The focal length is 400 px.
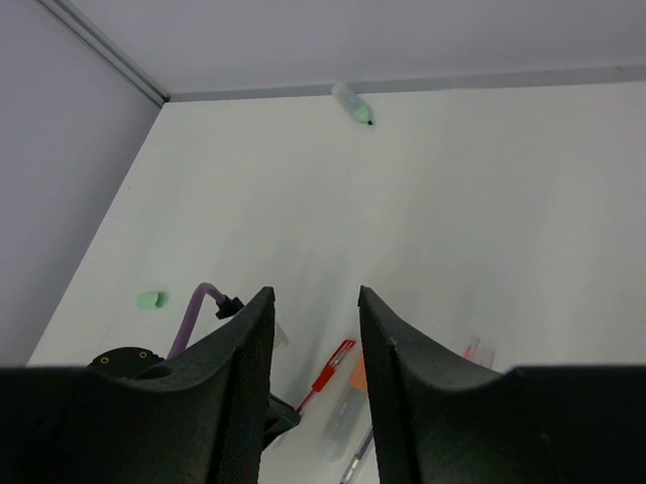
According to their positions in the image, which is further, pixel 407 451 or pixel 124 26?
pixel 124 26

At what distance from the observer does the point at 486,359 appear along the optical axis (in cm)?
36.0

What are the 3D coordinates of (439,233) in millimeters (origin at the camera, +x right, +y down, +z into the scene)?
(129, -11, 429)

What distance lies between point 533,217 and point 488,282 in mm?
81

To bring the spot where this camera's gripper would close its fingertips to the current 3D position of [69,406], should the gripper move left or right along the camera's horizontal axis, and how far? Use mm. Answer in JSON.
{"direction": "left", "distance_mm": 20}

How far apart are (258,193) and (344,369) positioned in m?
0.287

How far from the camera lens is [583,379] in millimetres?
35

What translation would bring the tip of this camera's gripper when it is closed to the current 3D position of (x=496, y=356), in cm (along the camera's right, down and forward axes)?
(16.1, 8.3, 20.8)

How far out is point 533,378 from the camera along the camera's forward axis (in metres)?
0.035

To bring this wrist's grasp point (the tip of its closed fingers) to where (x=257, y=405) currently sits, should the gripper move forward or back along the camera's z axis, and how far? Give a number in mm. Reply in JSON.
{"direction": "back", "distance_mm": 42}

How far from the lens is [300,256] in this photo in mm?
498

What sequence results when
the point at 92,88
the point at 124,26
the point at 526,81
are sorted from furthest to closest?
the point at 92,88 → the point at 124,26 → the point at 526,81

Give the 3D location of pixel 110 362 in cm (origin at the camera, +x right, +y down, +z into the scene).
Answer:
(-12.6, 7.1, 23.3)

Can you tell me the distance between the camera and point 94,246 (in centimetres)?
70.9

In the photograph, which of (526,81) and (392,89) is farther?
(392,89)

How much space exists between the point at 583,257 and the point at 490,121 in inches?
7.46

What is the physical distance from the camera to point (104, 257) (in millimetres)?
681

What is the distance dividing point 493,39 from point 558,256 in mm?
266

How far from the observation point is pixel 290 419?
1.289ft

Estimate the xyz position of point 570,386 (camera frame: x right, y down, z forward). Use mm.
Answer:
(22, 13, 34)

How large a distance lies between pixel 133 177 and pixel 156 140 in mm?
85

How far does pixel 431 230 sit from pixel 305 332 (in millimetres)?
183

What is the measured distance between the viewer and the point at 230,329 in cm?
10.5

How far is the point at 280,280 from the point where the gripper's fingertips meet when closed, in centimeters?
35.3

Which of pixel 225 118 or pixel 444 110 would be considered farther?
pixel 225 118

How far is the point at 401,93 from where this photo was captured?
534mm

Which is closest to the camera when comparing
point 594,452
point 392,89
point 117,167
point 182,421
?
point 594,452
